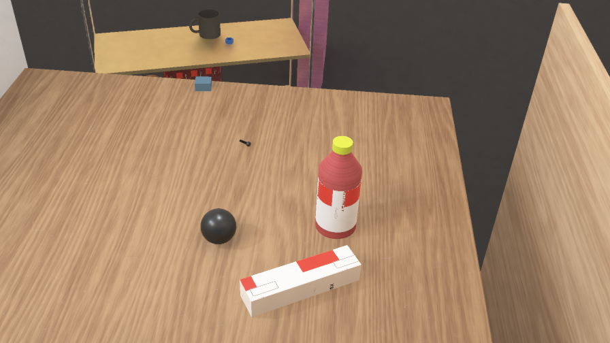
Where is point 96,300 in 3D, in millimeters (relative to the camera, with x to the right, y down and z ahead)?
(-302, 187, 963)

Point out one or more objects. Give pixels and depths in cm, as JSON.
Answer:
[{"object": "bottle", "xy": [338, 190], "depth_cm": 101.5}, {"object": "ball", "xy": [218, 226], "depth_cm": 102.3}, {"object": "box", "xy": [299, 280], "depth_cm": 95.9}, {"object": "block", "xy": [203, 84], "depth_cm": 140.3}]

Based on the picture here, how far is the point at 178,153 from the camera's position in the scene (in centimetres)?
124.2

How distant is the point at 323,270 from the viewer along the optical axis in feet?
3.201

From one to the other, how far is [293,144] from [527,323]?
1.951ft

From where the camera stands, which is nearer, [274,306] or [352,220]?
[274,306]

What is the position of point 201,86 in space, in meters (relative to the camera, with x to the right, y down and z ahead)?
(-0.218, -0.179, 1.407)

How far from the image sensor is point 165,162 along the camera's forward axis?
4.001ft

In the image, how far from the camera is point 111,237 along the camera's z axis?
1.063 metres

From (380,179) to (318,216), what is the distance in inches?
7.22

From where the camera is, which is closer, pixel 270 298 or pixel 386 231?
pixel 270 298

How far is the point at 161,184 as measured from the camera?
116.9 cm

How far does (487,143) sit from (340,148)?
1.622m

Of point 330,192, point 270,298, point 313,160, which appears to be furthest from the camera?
point 313,160

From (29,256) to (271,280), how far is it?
1.261ft

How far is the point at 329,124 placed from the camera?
1.332 metres

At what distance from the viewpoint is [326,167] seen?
3.322 ft

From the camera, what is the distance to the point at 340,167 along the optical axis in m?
1.002
